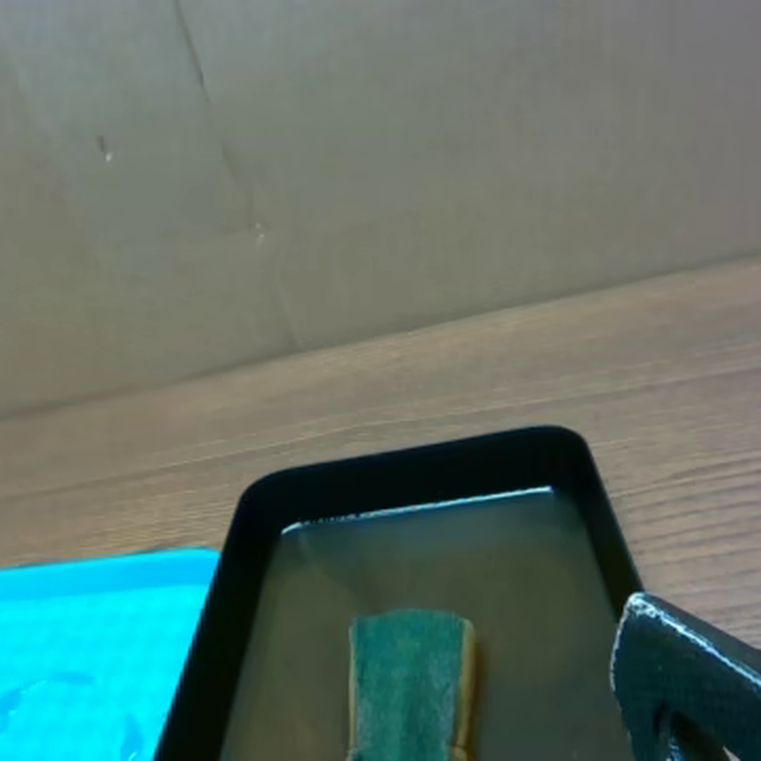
> Determine the axial distance between the fingertips and the green sponge.
(a) 0.25 metres (b) 0.13 metres (c) 0.07 metres (d) 0.46 metres
b
> Determine the axial distance between the fingertips and the black tray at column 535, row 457.
(a) 2.54 metres (b) 0.24 metres (c) 0.53 metres (d) 1.16 metres
b
> Q: in the gripper's frame, how should the end effector translate to align with the green sponge?
(a) left 0.05 metres and up 0.14 metres (b) right 0.05 metres and down 0.14 metres (c) right 0.05 metres and up 0.14 metres (d) left 0.05 metres and down 0.14 metres
b
> Relative to my fingertips, how far to the side is the black tray?
(a) right 0.13 metres (b) left 0.13 metres
a
